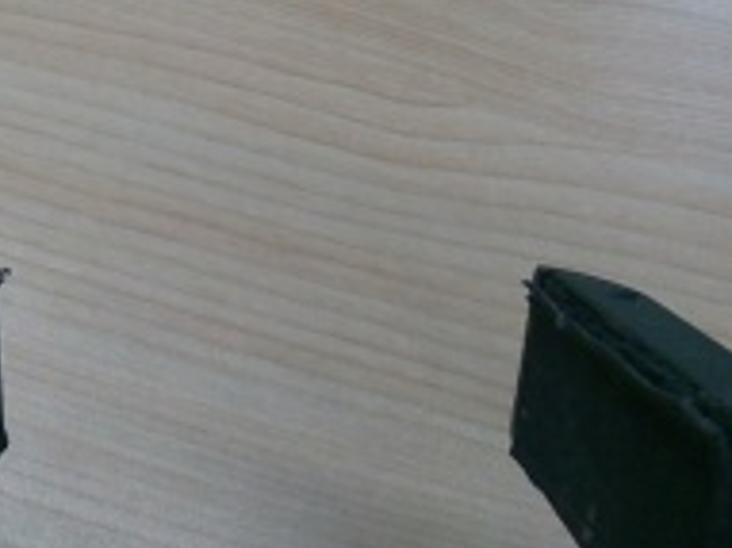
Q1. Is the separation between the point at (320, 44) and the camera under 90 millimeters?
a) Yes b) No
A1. b

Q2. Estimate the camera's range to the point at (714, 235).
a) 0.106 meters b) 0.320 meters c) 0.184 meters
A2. c

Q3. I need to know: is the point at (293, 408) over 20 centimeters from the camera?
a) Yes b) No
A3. b

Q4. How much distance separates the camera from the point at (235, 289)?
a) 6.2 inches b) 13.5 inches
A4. a

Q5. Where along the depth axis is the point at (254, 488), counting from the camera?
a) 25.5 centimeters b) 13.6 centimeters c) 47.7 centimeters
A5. b

